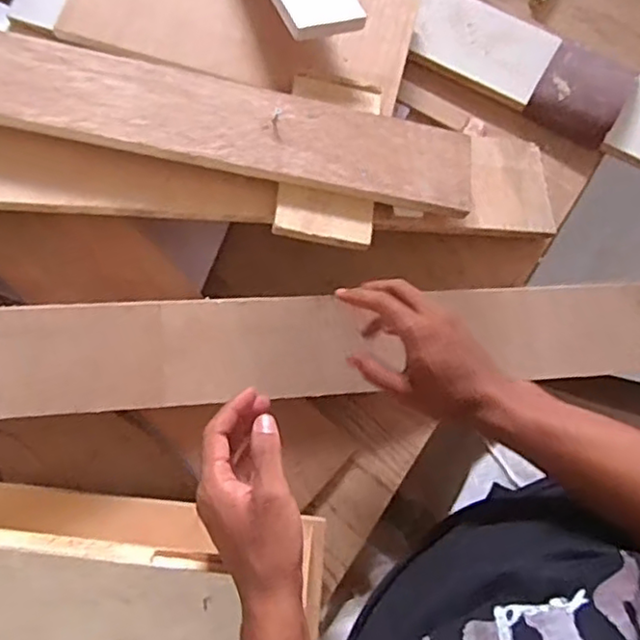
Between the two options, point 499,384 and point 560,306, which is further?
point 560,306

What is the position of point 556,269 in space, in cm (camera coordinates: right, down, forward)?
(52.9, -11.9, 143.5)

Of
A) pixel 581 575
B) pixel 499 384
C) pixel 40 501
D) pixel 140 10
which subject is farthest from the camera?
pixel 140 10

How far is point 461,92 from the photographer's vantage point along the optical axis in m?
0.76

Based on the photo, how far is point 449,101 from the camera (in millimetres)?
761

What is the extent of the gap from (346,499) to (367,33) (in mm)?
524

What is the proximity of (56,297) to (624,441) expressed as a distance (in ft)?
1.67

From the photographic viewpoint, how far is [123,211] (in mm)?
599

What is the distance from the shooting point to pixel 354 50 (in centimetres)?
71.3

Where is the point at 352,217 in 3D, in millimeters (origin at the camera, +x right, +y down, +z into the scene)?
(33, -107, 639)

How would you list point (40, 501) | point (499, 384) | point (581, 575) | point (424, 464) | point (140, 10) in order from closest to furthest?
1. point (581, 575)
2. point (499, 384)
3. point (40, 501)
4. point (140, 10)
5. point (424, 464)

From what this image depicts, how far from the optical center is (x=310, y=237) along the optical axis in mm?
627

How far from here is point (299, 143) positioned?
62.5 cm

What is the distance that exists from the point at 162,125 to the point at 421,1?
381 mm

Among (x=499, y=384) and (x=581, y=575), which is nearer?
(x=581, y=575)

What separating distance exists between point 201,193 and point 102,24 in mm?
249

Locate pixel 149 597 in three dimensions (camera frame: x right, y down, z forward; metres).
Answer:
(-0.137, 0.219, 0.531)

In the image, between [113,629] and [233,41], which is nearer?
[113,629]

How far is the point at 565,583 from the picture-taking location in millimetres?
447

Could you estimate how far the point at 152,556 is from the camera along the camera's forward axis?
1.712ft

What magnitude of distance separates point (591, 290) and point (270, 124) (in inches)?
15.63

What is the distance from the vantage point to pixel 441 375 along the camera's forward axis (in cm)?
53.5

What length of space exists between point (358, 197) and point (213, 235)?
0.555ft
